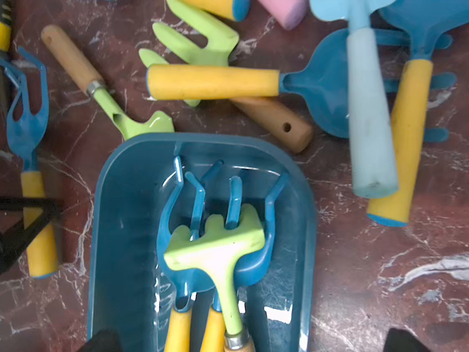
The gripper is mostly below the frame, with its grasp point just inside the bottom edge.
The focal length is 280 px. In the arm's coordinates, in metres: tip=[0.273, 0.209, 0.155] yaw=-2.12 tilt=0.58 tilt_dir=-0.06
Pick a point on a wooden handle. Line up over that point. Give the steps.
Wooden handle: pixel (78, 65)
Spot straight below the gripper: (302, 259)
Gap right in the image ≈ -0.217 m
Gap up in the image ≈ 0.164 m
Image right, in the arm's axes = (cos(yaw), sin(yaw)) = (cos(-2.12), sin(-2.12)) = (-0.522, -0.853)
Image up, in the arm's axes = (-sin(yaw), cos(yaw)) = (0.853, -0.522)
Move = gap right * image right + gap up * image up = -0.217 * (-0.522, -0.853) + 0.164 * (0.853, -0.522) = (0.253, 0.099) m
New position = tip + move = (0.273, 0.209) + (0.253, 0.099) = (0.526, 0.308) m
Length of the move = sqrt(0.253^2 + 0.099^2) = 0.272 m
Lined up before the move (within 0.02 m)? 0.272 >= 0.02, so no
